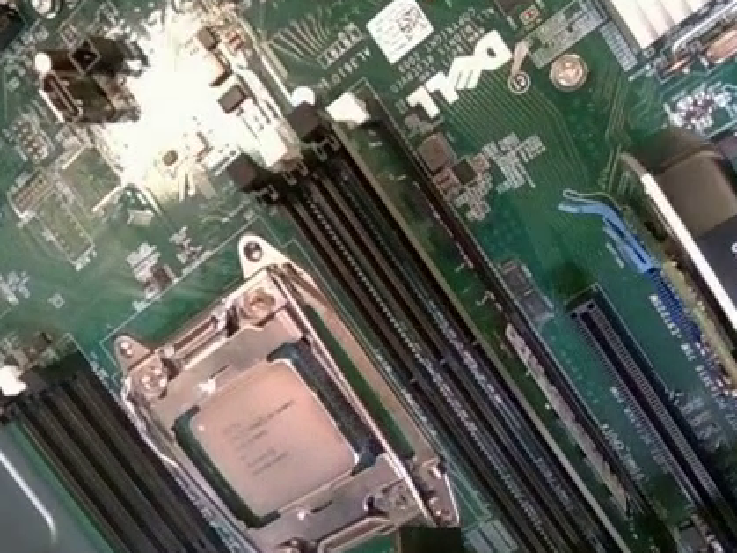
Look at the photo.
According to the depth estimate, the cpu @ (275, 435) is 201 millimetres from the camera.
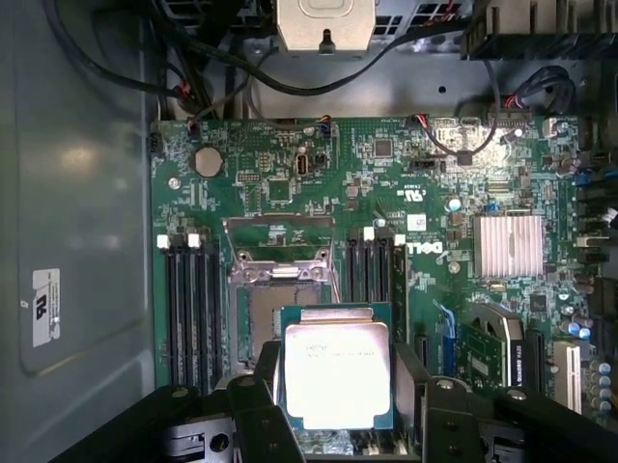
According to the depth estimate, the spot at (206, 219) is 268 millimetres from the camera.
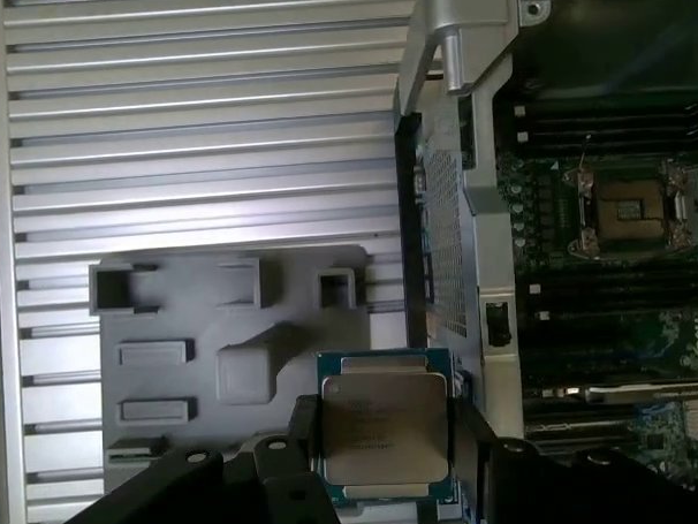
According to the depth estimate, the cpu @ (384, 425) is 137 millimetres from the camera.
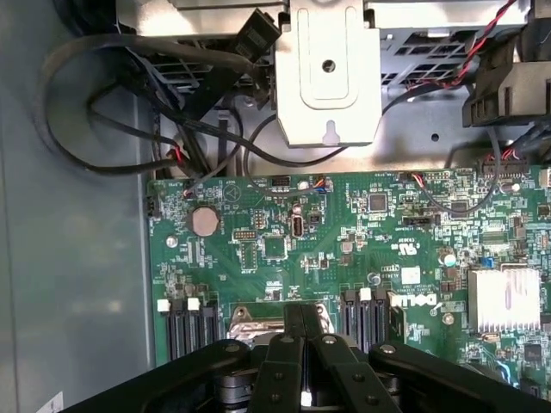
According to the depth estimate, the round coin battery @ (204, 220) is 238 millimetres from the camera.
